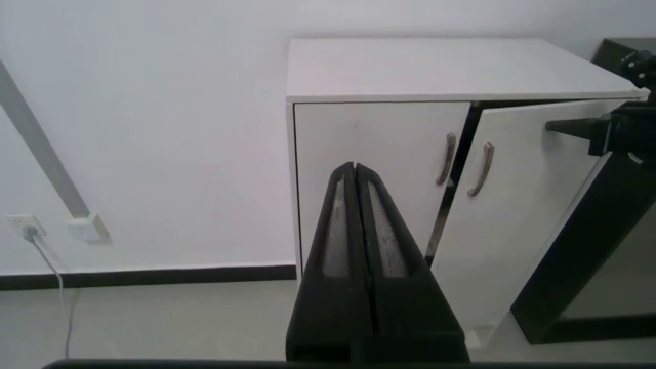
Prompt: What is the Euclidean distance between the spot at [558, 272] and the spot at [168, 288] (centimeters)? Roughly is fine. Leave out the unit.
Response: 113

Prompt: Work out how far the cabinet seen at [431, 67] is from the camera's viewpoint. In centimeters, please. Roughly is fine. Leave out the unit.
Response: 53

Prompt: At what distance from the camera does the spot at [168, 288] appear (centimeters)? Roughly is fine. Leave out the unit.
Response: 109

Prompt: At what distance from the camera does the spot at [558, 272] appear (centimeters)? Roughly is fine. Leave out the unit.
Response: 82

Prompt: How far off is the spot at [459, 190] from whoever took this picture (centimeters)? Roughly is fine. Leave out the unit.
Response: 57

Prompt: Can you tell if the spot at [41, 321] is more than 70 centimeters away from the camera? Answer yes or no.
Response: Yes.

